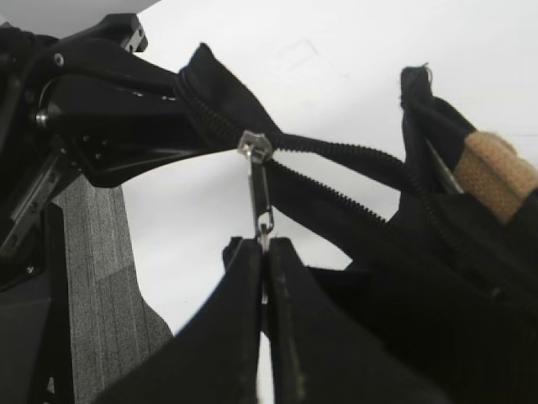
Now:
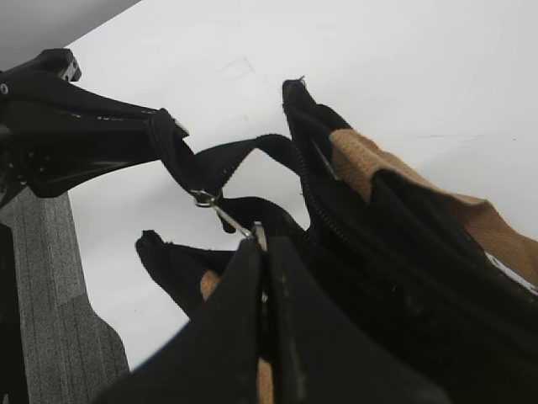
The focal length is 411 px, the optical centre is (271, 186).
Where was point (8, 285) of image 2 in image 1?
[58, 267]
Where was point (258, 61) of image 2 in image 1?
[324, 46]
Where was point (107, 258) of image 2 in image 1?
[158, 246]
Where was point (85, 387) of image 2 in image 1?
[118, 362]
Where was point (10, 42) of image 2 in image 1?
[65, 17]
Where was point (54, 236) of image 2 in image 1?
[94, 213]
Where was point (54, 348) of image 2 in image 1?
[90, 322]
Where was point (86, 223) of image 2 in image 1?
[137, 208]
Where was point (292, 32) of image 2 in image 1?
[363, 14]
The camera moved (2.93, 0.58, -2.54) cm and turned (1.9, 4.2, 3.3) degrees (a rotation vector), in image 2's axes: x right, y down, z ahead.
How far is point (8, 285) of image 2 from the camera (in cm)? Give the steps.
Same point in image 1: (58, 267)
Lens distortion: small
With the camera's turn undone = (58, 267) rotated by (-1.9, -4.2, -3.3) degrees = (22, 299)
Shift in x = 22 − 8 = 14 px
Pixels from centre = 22 − 271 = -249 px
Depth = (focal length × move right − pixels from centre × move ahead) / shift = (411 × 2.93 − (-249) × (-2.54)) / 14 = (1204.23 − 632.46) / 14 = 571.77 / 14 = 40.8 cm
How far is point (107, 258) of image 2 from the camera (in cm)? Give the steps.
Same point in image 1: (158, 246)
Lens distortion: small
With the camera's turn undone = (158, 246) rotated by (-1.9, -4.2, -3.3) degrees = (128, 269)
Shift in x = 128 − 107 = 21 px
Pixels from centre = 128 − 271 = -143 px
Depth = (focal length × move right − pixels from centre × move ahead) / shift = (411 × 2.93 − (-143) × (-2.54)) / 21 = (1204.23 − 363.22) / 21 = 841.01 / 21 = 40.0 cm
